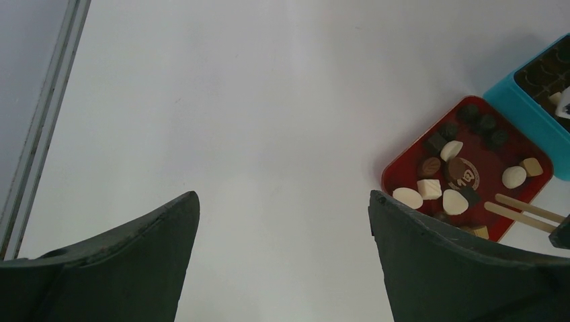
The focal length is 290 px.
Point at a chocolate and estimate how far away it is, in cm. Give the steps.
Pixel: (428, 168)
Endpoints: (419, 177), (438, 158)
Size in the image = sqrt((438 - 419)**2 + (177 - 158)**2) = 27 px
True size ~ 3.8 cm
Distance from the camera = focal length * true size / size in the image = 290 * 3.8 / 27 = 40.8 cm
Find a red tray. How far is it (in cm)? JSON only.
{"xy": [487, 162], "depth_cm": 43.2}
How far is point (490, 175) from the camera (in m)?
0.425
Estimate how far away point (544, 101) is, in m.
0.433
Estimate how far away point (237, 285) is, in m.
0.343
